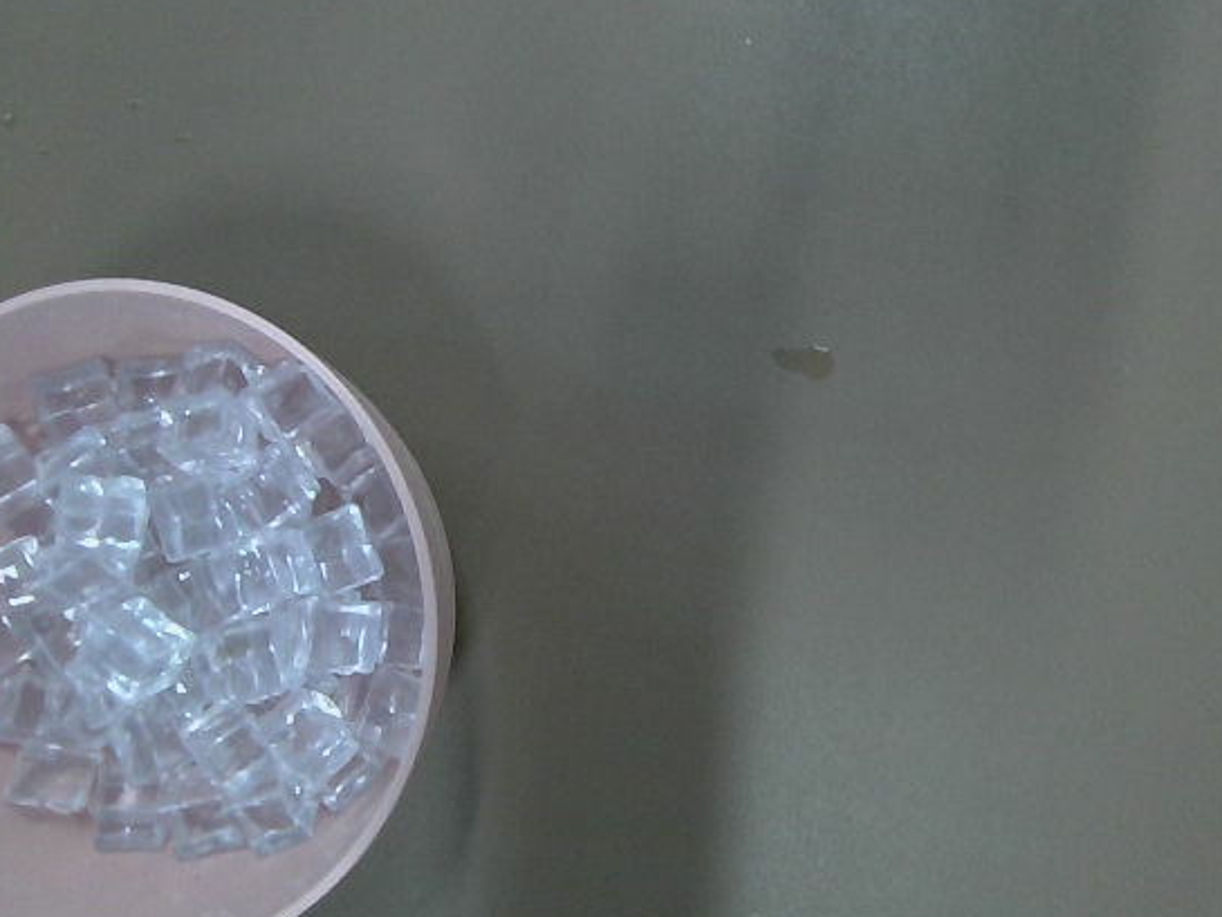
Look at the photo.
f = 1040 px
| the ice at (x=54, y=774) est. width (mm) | 27 |
